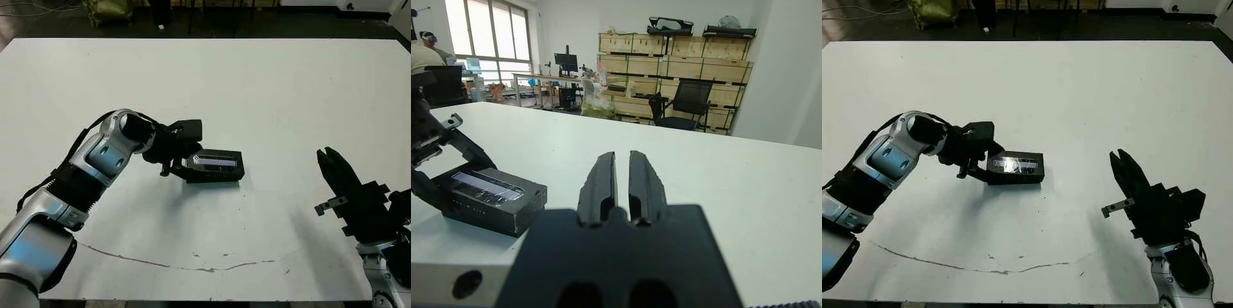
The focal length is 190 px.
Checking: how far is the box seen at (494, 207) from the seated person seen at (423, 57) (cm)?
Straight line: 272 centimeters.
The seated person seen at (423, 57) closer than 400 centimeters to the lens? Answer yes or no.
Yes.
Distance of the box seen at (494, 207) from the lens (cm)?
Roughly 19 centimeters from the viewpoint.
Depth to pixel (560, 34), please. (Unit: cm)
Roughly 434 centimeters.
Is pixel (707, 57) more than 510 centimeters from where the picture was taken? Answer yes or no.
No.
